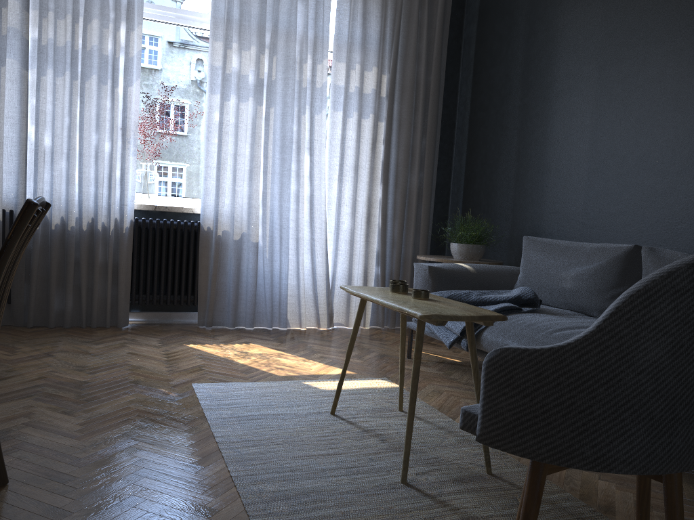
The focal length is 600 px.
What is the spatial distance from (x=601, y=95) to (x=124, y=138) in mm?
2966

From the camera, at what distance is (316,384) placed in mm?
2940

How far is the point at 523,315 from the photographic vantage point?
291 centimetres

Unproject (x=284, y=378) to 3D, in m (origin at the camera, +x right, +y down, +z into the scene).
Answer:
(-0.31, 0.55, 3.03)

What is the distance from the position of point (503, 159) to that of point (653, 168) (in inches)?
53.1

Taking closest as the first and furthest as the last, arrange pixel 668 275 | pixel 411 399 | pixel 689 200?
pixel 668 275 < pixel 411 399 < pixel 689 200

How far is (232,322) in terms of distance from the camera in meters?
4.27

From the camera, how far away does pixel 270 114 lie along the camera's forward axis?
4226 millimetres

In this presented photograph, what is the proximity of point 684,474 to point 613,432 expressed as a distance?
49.4 inches

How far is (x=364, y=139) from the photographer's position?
177 inches

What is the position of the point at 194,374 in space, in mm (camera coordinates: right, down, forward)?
(-760, 523, 2988)

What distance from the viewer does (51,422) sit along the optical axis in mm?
2204

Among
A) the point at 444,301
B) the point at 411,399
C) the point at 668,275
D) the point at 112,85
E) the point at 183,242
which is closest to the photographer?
the point at 668,275

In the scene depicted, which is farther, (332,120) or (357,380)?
(332,120)

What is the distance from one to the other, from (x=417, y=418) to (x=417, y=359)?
693mm

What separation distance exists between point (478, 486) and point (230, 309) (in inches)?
106

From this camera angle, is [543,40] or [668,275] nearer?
[668,275]

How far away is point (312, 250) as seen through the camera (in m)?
4.40

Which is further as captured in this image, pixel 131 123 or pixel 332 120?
pixel 332 120

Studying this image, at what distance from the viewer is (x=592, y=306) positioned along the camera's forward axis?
9.85ft

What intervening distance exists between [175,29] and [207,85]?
0.61 metres

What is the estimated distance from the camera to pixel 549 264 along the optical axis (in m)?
3.30

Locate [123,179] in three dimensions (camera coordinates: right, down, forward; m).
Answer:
(-1.46, -0.59, 3.93)
